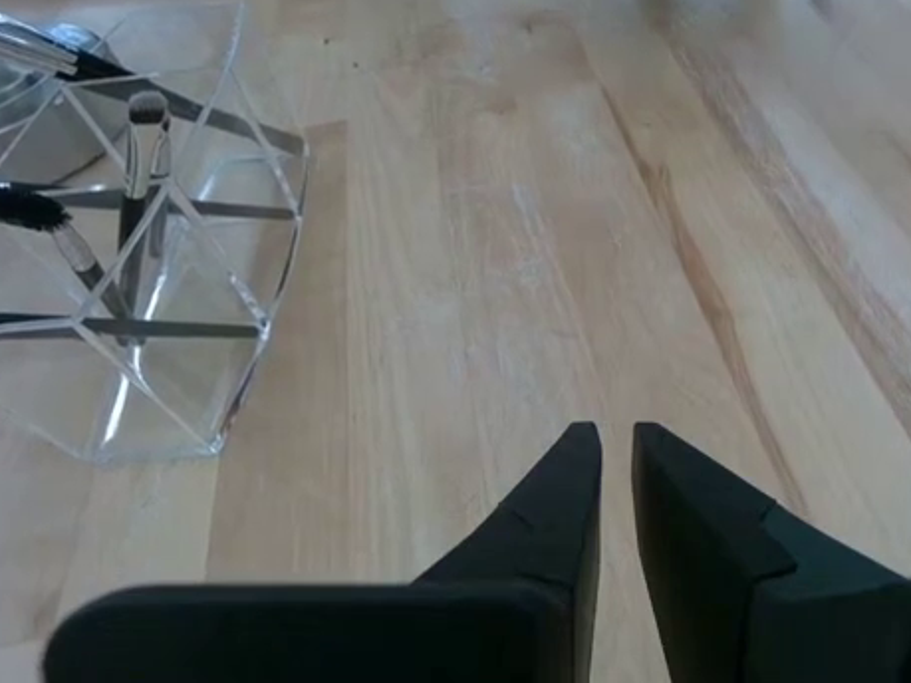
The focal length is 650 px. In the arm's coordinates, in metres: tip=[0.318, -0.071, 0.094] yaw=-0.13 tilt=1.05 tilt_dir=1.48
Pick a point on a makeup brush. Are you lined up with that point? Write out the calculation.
Makeup brush: at (22, 209)
Going straight down, the gripper lands at: (609, 622)
Offset right in the image ≈ -0.118 m
Offset up in the image ≈ 0.050 m
Image right, in the arm's axes = (cos(yaw), sin(yaw)) = (cos(-0.13), sin(-0.13)) = (0.992, -0.130)
Image up, in the arm's axes = (-sin(yaw), cos(yaw)) = (0.130, 0.992)
Move = offset right × image right + offset up × image up = -0.118 × (0.992, -0.130) + 0.050 × (0.130, 0.992) = (-0.111, 0.065) m
New position = tip + move = (0.318, -0.071) + (-0.111, 0.065) = (0.207, -0.006) m
Distance to move = √((-0.111)² + 0.065²) = 0.129 m
Lined up (within 0.02 m)? 0.129 ≥ 0.02, so no
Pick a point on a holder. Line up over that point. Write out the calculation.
Holder: at (187, 354)
Going straight down, the gripper lands at: (609, 622)
Offset right in the image ≈ -0.166 m
Offset up in the image ≈ 0.107 m
Image right, in the arm's axes = (cos(yaw), sin(yaw)) = (cos(-0.13), sin(-0.13)) = (0.992, -0.130)
Image up, in the arm's axes = (-sin(yaw), cos(yaw)) = (0.130, 0.992)
Move = offset right × image right + offset up × image up = -0.166 × (0.992, -0.130) + 0.107 × (0.130, 0.992) = (-0.151, 0.128) m
New position = tip + move = (0.318, -0.071) + (-0.151, 0.128) = (0.167, 0.057) m
Distance to move = √((-0.151)² + 0.128²) = 0.198 m
Already lined up (within 0.02 m)? 0.198 ≥ 0.02, so no
